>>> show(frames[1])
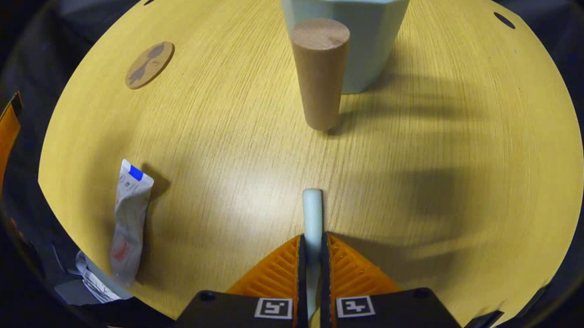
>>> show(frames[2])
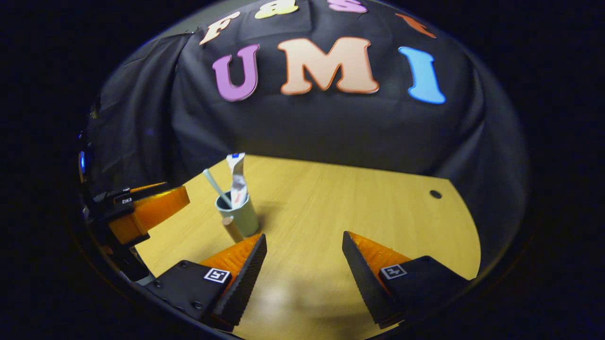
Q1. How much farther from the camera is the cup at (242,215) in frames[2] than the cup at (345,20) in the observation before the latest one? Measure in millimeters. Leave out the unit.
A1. 221

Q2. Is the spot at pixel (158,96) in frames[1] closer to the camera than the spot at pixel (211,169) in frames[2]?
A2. Yes.

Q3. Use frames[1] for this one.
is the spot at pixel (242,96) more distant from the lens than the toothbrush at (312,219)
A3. Yes.

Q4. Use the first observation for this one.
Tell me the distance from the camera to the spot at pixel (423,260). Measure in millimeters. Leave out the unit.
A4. 124

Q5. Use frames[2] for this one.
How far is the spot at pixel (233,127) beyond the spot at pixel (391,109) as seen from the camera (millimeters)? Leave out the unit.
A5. 181

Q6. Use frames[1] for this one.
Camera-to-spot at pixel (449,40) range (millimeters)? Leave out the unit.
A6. 155

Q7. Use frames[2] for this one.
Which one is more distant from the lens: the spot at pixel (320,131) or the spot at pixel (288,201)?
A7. spot at pixel (320,131)

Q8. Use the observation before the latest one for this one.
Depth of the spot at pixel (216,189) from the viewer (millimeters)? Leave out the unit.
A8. 159

